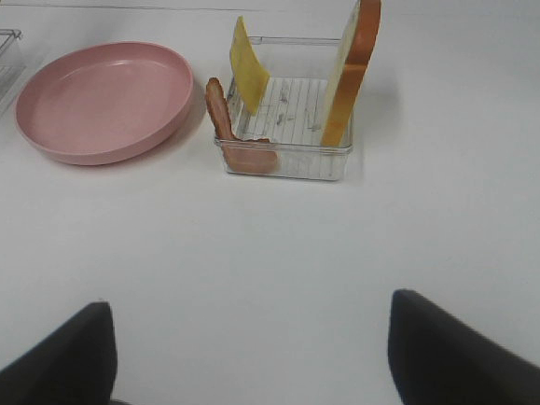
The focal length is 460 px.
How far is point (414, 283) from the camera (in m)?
0.388
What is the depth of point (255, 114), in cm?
54.1
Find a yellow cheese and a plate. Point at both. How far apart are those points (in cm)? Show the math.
Yellow cheese: pixel (251, 78), depth ~ 54.1 cm
Plate: pixel (102, 104), depth ~ 56.1 cm
Offset across the image ~ 18.0 cm
Depth offset = 56.1 - 54.1 = 2.0 cm
Distance = sqrt(offset across the image**2 + depth offset**2) = sqrt(18.0**2 + 2.0**2) = 18.1 cm
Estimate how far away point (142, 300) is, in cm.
39.5
